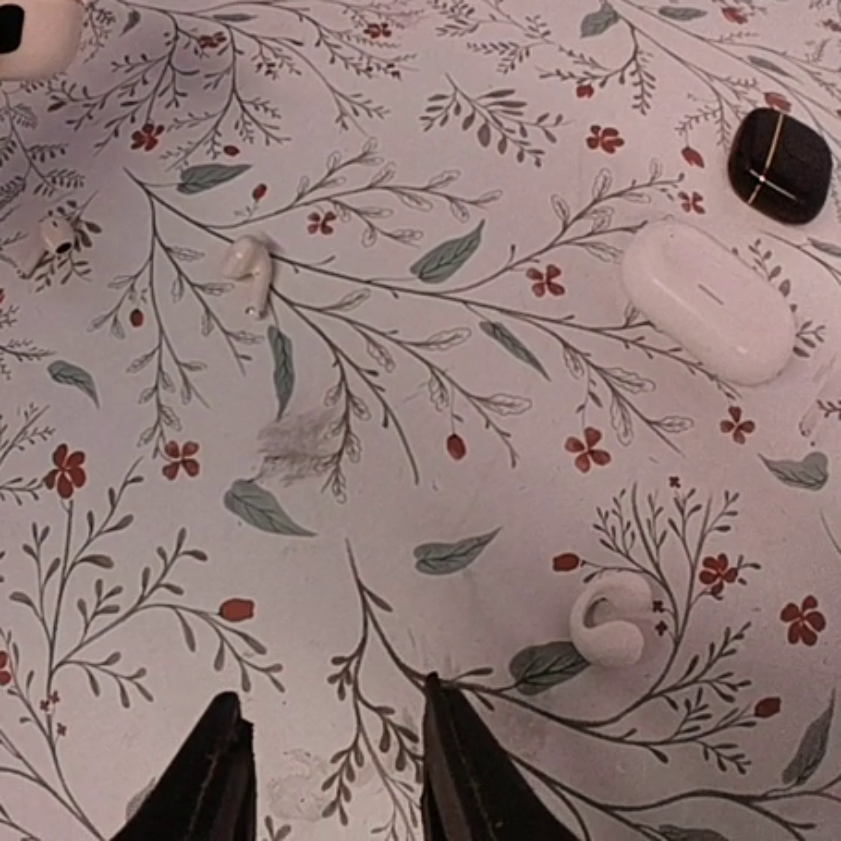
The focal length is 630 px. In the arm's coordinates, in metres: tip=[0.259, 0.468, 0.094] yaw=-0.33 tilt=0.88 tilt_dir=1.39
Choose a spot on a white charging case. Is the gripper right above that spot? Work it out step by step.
White charging case: at (684, 281)
Going straight down, the gripper lands at: (386, 692)
Error right in the image ≈ 0.105 m
Error up in the image ≈ 0.112 m
Image right, in the arm's axes = (cos(yaw), sin(yaw)) = (cos(-0.33), sin(-0.33)) = (0.946, -0.324)
Image up, in the arm's axes = (-sin(yaw), cos(yaw)) = (0.324, 0.946)
Move = error right · image right + error up · image up = 0.105 · (0.946, -0.324) + 0.112 · (0.324, 0.946) = (0.136, 0.072) m
Goal = tip + move = (0.259, 0.468) + (0.136, 0.072) = (0.395, 0.540) m
Length of the move = √(0.136² + 0.072²) = 0.154 m
Lined up (within 0.02 m)? 0.154 ≥ 0.02, so no
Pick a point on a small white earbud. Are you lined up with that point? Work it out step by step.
Small white earbud: at (614, 642)
Going straight down, the gripper lands at: (386, 692)
Error right in the image ≈ 0.065 m
Error up in the image ≈ 0.008 m
Image right, in the arm's axes = (cos(yaw), sin(yaw)) = (cos(-0.33), sin(-0.33)) = (0.946, -0.324)
Image up, in the arm's axes = (-sin(yaw), cos(yaw)) = (0.324, 0.946)
Move = error right · image right + error up · image up = 0.065 · (0.946, -0.324) + 0.008 · (0.324, 0.946) = (0.064, -0.013) m
Goal = tip + move = (0.259, 0.468) + (0.064, -0.013) = (0.323, 0.455) m
Length of the move = √(0.064² + (-0.013)²) = 0.065 m
Lined up (within 0.02 m)? 0.065 ≥ 0.02, so no
